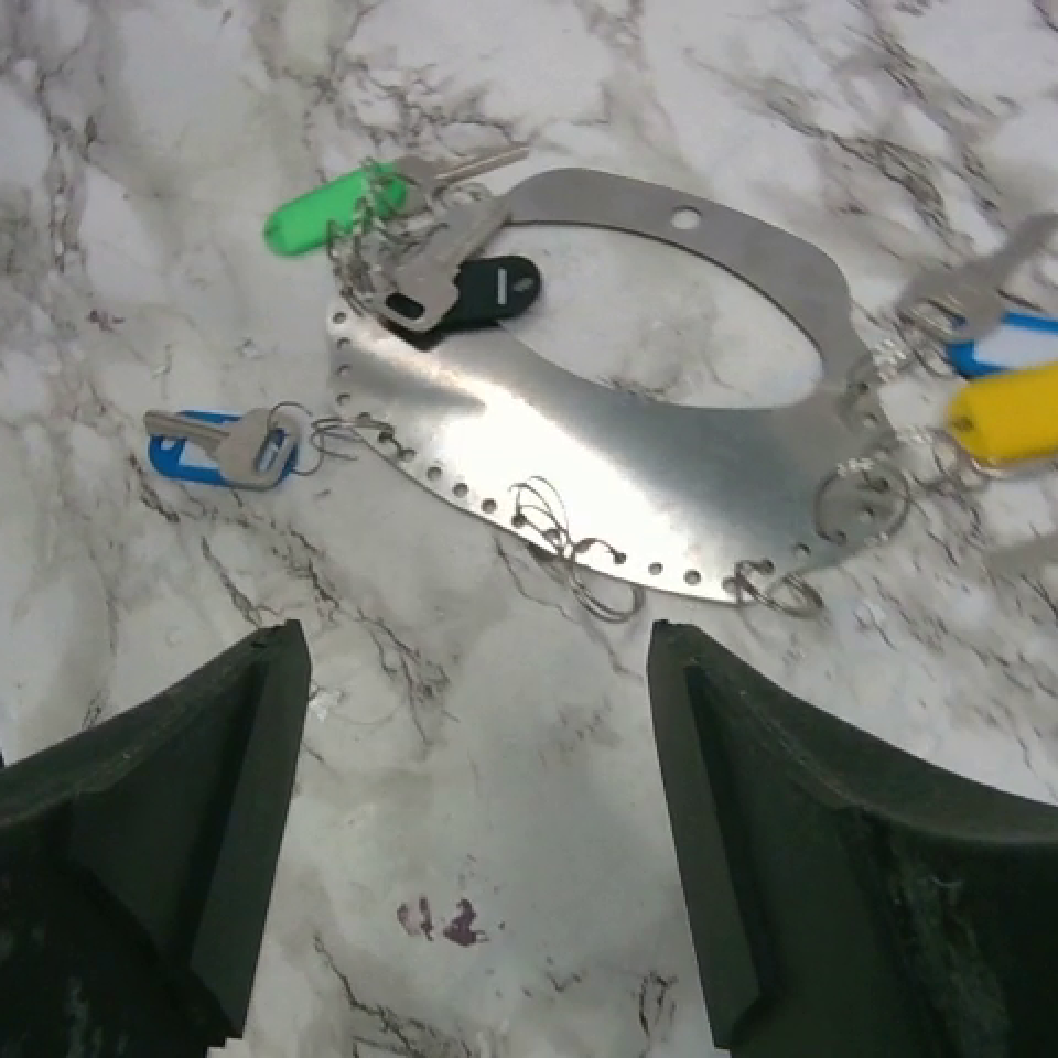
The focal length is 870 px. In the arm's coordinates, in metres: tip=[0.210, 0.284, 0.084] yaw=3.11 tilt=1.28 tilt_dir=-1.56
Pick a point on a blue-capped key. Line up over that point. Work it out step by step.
Blue-capped key: at (1028, 340)
Going straight down, the gripper lands at: (526, 726)
Error right in the picture ≈ 0.135 m
Error up in the picture ≈ 0.092 m
Picture right, in the arm's axes = (cos(yaw), sin(yaw)) = (cos(3.11), sin(3.11)) = (-1.000, 0.032)
Picture up, in the arm's axes = (-sin(yaw), cos(yaw)) = (-0.032, -1.000)
Move = error right × picture right + error up × picture up = 0.135 × (-1.000, 0.032) + 0.092 × (-0.032, -1.000) = (-0.138, -0.088) m
Goal = tip + move = (0.210, 0.284) + (-0.138, -0.088) = (0.072, 0.196) m
Length of the move = √((-0.138)² + (-0.088)²) = 0.164 m
Lined up before the move (within 0.02 m)? 0.164 ≥ 0.02, so no
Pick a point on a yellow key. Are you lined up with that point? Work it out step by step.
Yellow key: at (1010, 417)
Going straight down, the gripper lands at: (526, 726)
Error right in the picture ≈ 0.124 m
Error up in the picture ≈ 0.068 m
Picture right, in the arm's axes = (cos(yaw), sin(yaw)) = (cos(3.11), sin(3.11)) = (-1.000, 0.032)
Picture up, in the arm's axes = (-sin(yaw), cos(yaw)) = (-0.032, -1.000)
Move = error right × picture right + error up × picture up = 0.124 × (-1.000, 0.032) + 0.068 × (-0.032, -1.000) = (-0.126, -0.064) m
Goal = tip + move = (0.210, 0.284) + (-0.126, -0.064) = (0.084, 0.220) m
Length of the move = √((-0.126)² + (-0.064)²) = 0.141 m
Lined up (within 0.02 m)? 0.141 ≥ 0.02, so no
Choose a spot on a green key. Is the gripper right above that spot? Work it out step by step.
Green key: at (298, 225)
Going straight down, the gripper lands at: (526, 726)
Error right in the picture ≈ -0.070 m
Error up in the picture ≈ 0.162 m
Picture right, in the arm's axes = (cos(yaw), sin(yaw)) = (cos(3.11), sin(3.11)) = (-1.000, 0.032)
Picture up, in the arm's axes = (-sin(yaw), cos(yaw)) = (-0.032, -1.000)
Move = error right × picture right + error up × picture up = -0.070 × (-1.000, 0.032) + 0.162 × (-0.032, -1.000) = (0.065, -0.164) m
Goal = tip + move = (0.210, 0.284) + (0.065, -0.164) = (0.275, 0.120) m
Length of the move = √(0.065² + (-0.164)²) = 0.176 m
Lined up (within 0.02 m)? 0.176 ≥ 0.02, so no
